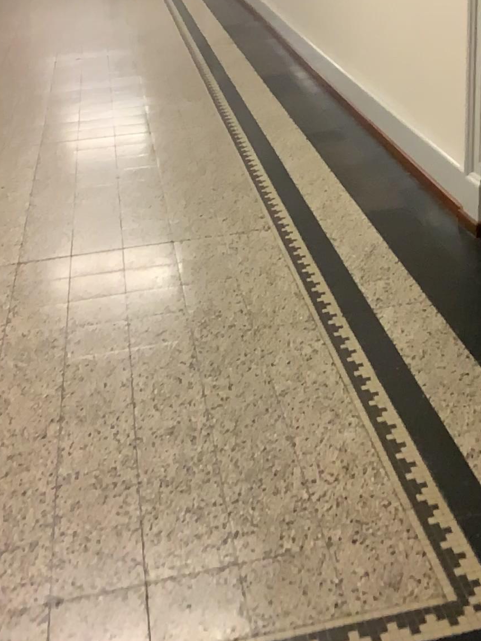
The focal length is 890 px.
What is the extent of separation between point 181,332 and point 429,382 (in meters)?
0.85

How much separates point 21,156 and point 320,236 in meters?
1.98

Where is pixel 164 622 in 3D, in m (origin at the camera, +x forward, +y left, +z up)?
(1.90, 0.15, -0.61)

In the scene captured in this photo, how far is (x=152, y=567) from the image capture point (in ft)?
6.68

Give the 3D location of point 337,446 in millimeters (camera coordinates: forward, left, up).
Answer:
(2355, -252, -325)

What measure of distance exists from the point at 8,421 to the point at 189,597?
2.96ft

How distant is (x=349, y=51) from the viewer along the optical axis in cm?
481

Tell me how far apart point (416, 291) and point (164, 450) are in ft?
3.70

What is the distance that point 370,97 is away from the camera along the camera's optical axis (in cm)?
458

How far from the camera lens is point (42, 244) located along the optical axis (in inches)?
145

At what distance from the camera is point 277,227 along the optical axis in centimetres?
367

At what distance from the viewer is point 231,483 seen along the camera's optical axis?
2263mm

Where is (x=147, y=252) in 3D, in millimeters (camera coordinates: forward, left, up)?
(3540, 366, 268)

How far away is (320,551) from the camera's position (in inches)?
80.2

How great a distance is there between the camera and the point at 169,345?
2893 mm

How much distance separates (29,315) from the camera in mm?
3153
